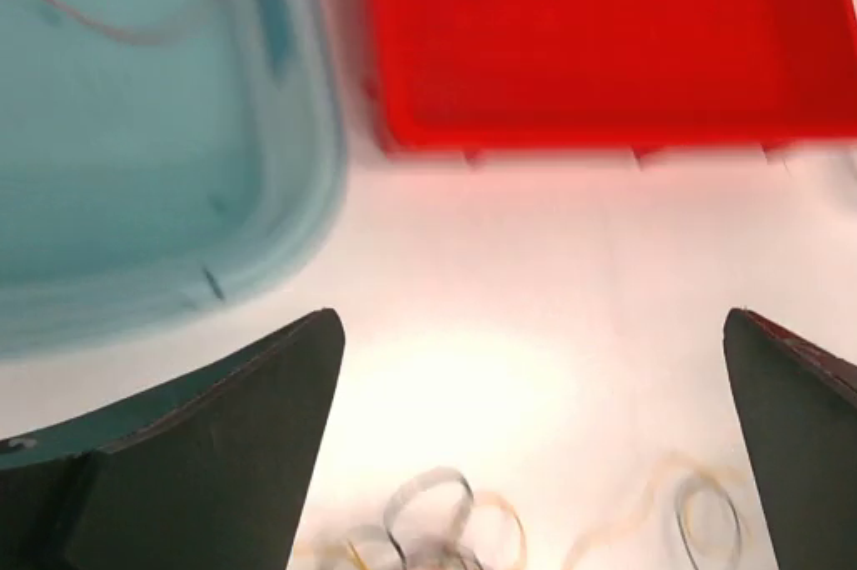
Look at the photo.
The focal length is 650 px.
side shift to align with the teal tray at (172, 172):
left by 196 millimeters
gripper approach offset of the teal tray:
196 millimeters
